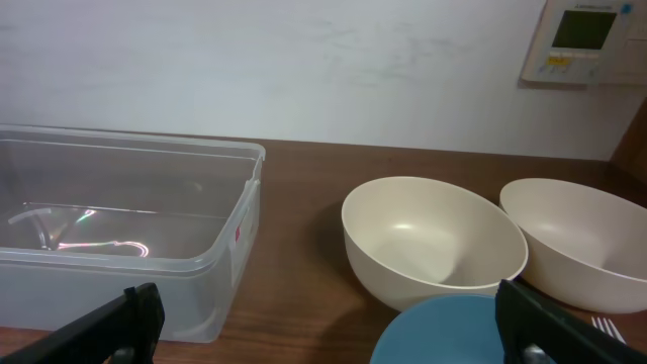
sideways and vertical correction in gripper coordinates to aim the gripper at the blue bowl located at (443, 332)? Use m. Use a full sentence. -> The gripper should go 0.090 m to the right and 0.129 m down.
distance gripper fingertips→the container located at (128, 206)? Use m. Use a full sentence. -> Distance from the claw tips to the container located at (128, 206) is estimated at 0.382 m.
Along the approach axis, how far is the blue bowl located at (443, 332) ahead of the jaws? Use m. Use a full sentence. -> Projected onto the approach axis, the distance from the fingertips to the blue bowl located at (443, 332) comes to 0.101 m.
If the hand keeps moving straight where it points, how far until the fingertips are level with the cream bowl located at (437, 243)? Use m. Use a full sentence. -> Along the tool axis, the cream bowl located at (437, 243) sits beyond the tool tip by 0.244 m.
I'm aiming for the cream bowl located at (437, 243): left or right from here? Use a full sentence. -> Aligning the TCP with the cream bowl located at (437, 243) requires a shift to the right.
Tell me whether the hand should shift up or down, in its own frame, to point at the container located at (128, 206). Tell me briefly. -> You'd move down.
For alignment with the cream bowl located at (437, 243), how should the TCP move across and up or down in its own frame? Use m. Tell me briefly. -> Shift 0.133 m to the right and 0.152 m down.
